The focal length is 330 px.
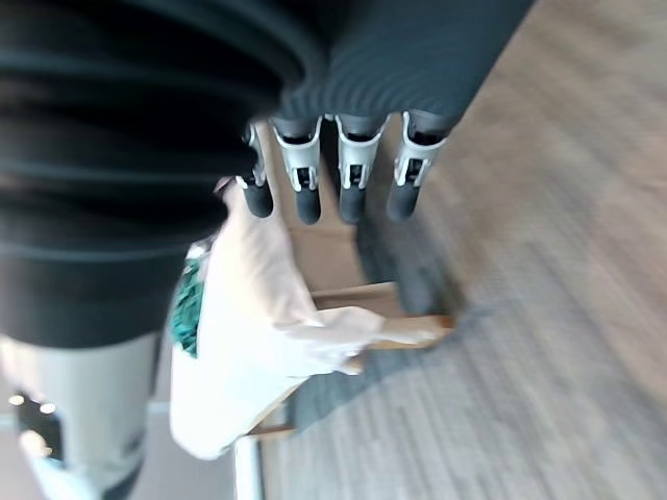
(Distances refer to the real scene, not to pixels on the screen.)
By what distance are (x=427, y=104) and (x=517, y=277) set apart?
747 mm

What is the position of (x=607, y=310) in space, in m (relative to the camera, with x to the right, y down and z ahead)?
(0.515, 0.080, 0.585)

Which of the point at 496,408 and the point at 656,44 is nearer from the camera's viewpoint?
the point at 656,44

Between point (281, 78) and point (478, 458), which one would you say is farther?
point (478, 458)

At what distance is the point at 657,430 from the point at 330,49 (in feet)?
2.497

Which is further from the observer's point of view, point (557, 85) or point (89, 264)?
point (557, 85)

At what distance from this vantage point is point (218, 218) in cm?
7.8

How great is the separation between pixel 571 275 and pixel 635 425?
26.7 centimetres

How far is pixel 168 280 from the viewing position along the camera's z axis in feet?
0.279

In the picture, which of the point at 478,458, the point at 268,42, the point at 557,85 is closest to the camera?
the point at 268,42

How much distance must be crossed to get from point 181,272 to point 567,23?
3.099ft

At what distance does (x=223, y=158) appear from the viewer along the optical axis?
69mm

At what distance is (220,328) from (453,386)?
23.25 inches

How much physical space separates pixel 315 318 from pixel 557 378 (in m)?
0.484

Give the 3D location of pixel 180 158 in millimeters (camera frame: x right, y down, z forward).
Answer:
(-26, -21, 64)

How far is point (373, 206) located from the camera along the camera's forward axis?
45.46 inches

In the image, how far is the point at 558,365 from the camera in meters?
0.640

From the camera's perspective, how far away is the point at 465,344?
81.2 centimetres

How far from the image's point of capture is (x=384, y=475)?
1020 millimetres

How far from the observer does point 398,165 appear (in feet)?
0.441

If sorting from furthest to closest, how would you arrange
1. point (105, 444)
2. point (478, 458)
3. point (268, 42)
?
point (478, 458), point (105, 444), point (268, 42)

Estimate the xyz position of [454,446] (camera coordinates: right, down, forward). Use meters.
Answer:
(0.339, 0.446, 0.816)

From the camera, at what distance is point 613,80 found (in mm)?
595
